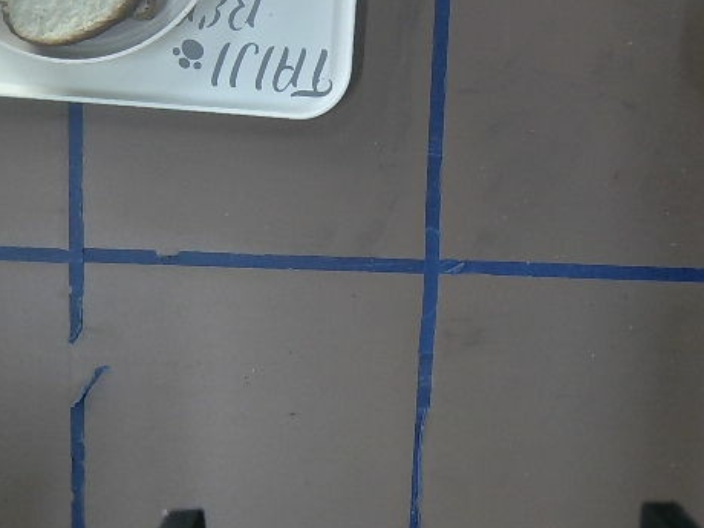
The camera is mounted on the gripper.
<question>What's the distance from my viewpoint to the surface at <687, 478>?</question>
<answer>Roughly 51.4 cm.</answer>
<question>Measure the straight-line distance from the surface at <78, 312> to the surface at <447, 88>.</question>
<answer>Around 29.7 cm.</answer>
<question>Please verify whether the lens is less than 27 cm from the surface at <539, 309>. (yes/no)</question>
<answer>No.</answer>
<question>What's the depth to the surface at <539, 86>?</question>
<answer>The camera is 48.0 cm from the surface at <539, 86>.</answer>
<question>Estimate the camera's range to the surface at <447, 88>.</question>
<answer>48.0 cm from the camera.</answer>
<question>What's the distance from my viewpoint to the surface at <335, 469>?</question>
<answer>Approximately 51.4 cm.</answer>
